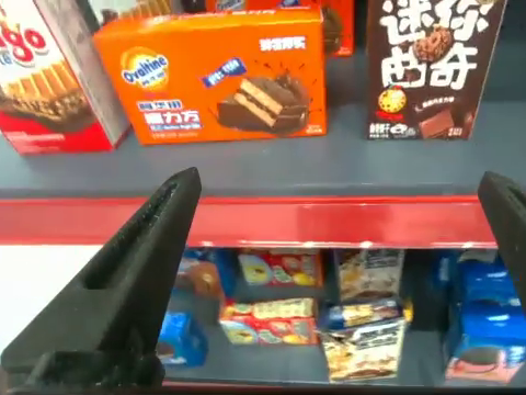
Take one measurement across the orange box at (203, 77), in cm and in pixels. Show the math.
Real span ≈ 17.4 cm
Opposite edges: (112, 82), (323, 71)
Apparent span = sqrt((323 - 112)^2 + (82 - 71)^2) = 211 px
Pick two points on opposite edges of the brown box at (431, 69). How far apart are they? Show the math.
Real span ≈ 8.7 cm
Opposite edges: (369, 69), (487, 69)
Apparent span = 487 - 369 = 118 px
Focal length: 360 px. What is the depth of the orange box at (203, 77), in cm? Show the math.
Distance = focal length * real span / apparent span = 360 * 17.4 / 211 = 29.7 cm
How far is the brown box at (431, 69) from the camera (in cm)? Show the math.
Distance = focal length * real span / apparent span = 360 * 8.7 / 118 = 26.5 cm
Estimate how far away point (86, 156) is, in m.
0.34
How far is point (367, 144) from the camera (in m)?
0.31
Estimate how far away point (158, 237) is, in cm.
9.5
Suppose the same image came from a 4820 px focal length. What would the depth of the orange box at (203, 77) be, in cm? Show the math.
Distance = focal length * real span / apparent span = 4820 * 17.4 / 211 = 397.5 cm
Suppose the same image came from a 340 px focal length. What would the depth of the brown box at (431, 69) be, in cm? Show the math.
Distance = focal length * real span / apparent span = 340 * 8.7 / 118 = 25.1 cm
